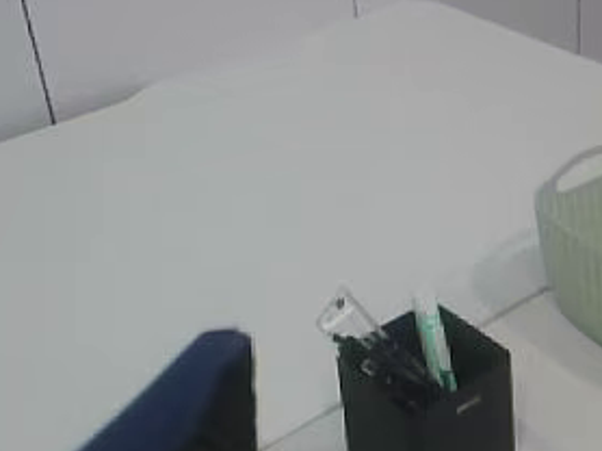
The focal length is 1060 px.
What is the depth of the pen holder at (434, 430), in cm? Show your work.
Actual size ≈ 9.8 cm
Opposite edges: (346, 441), (512, 421)
Size in pixels = √((512 - 346)² + (441 - 421)²) = 167 px
Distance from the camera = focal length × actual size / size in pixels = 1060 × 9.8 / 167 = 62.2 cm
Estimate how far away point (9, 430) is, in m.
0.72
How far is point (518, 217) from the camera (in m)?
0.92
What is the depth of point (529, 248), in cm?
87.9
